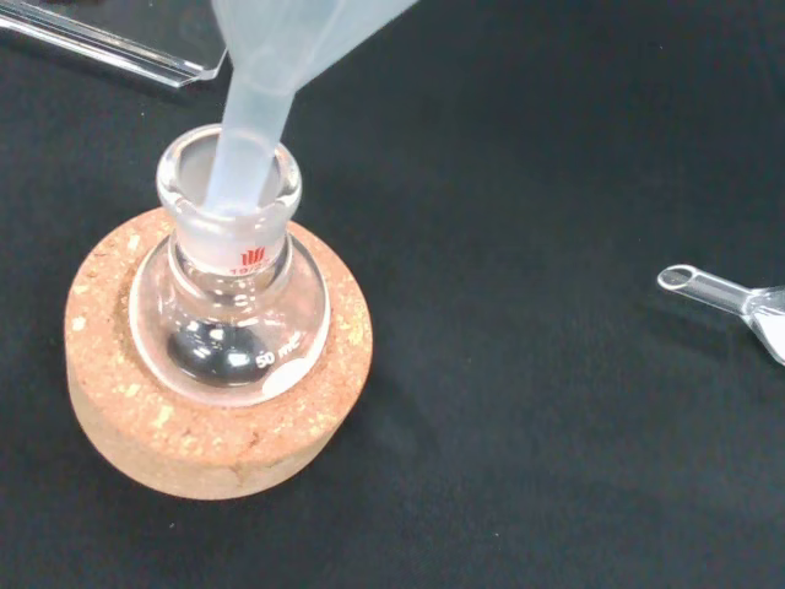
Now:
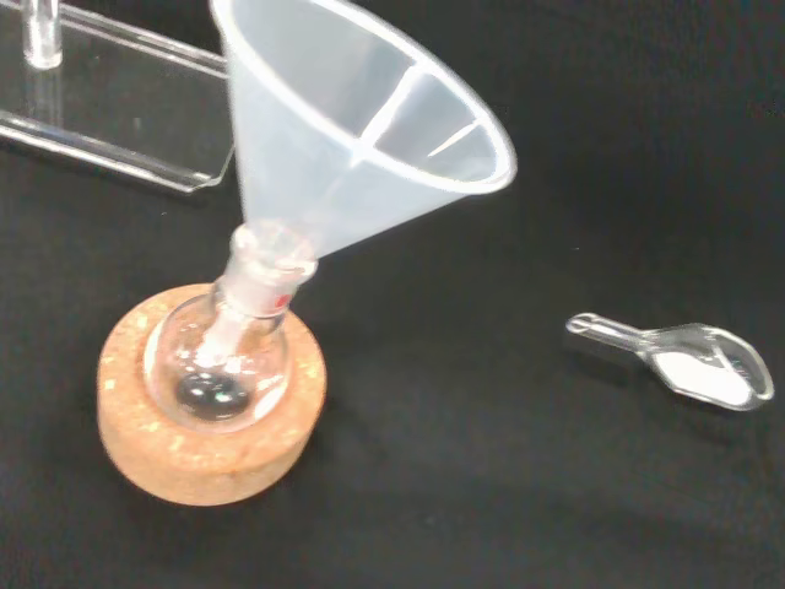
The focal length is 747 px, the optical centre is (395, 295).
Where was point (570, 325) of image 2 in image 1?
[663, 280]
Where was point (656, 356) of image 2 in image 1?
[762, 320]
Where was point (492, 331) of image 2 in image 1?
[563, 282]
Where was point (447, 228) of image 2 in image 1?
[506, 148]
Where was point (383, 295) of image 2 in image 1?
[429, 230]
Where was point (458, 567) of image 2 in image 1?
out of view
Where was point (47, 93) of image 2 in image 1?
out of view
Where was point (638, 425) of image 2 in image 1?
[739, 406]
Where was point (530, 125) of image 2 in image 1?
[603, 25]
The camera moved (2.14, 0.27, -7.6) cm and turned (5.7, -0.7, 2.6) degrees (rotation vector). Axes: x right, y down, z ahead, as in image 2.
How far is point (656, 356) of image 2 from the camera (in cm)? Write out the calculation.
In image 1: (762, 320)
Lens distortion: small
With the camera's turn undone = (762, 320) rotated by (-5.7, 0.7, -2.6) degrees = (779, 378)
Shift in x = 779 − 656 = 123 px
Pixels from centre = 779 − 395 = 384 px
Depth = (focal length × move right − pixels from centre × move ahead) / shift = (747 × 2.14 − 384 × (-7.6)) / 123 = (1598.58 − (-2918.4)) / 123 = 4516.98 / 123 = 36.7 cm
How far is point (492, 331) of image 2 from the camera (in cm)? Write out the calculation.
In image 1: (563, 282)
Lens distortion: small
With the camera's turn undone = (563, 282) rotated by (-5.7, 0.7, -2.6) degrees = (574, 349)
Shift in x = 574 − 492 = 82 px
Pixels from centre = 574 − 395 = 179 px
Depth = (focal length × move right − pixels from centre × move ahead) / shift = (747 × 2.14 − 179 × (-7.6)) / 82 = (1598.58 − (-1360.4)) / 82 = 2958.98 / 82 = 36.1 cm
